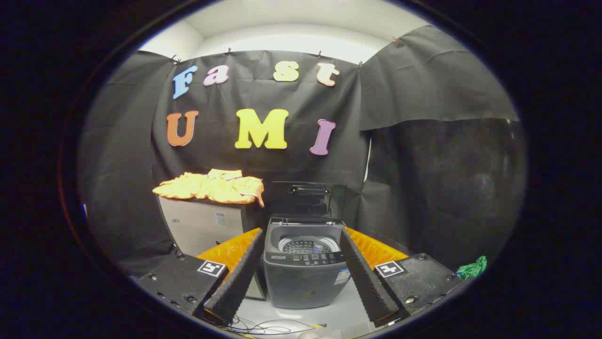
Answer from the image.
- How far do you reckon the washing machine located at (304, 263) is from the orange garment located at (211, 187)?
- From the washing machine located at (304, 263) to the orange garment located at (211, 187) it is 17.1 in.
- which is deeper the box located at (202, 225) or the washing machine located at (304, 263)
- Of the box located at (202, 225) and the washing machine located at (304, 263), the more distant from the viewpoint is the washing machine.
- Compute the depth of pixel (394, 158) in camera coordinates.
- Pixel (394, 158) appears at a camera distance of 31.9 in.
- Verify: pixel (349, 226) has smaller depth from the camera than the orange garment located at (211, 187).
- no
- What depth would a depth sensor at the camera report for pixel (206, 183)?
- The distance between the lens and pixel (206, 183) is 17.6 in.
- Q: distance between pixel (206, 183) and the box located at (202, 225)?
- The box located at (202, 225) lies at a distance from pixel (206, 183) of about 6.7 in.
